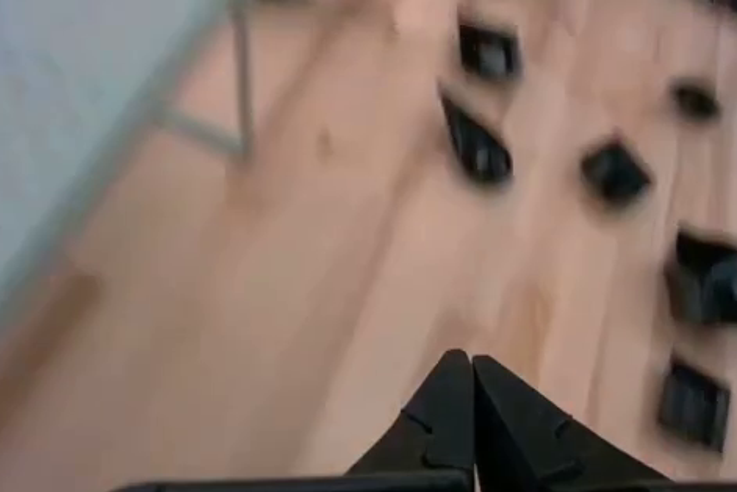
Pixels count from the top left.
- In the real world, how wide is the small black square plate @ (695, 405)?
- 5.2 cm
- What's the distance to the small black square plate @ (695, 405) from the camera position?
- 36.6 cm
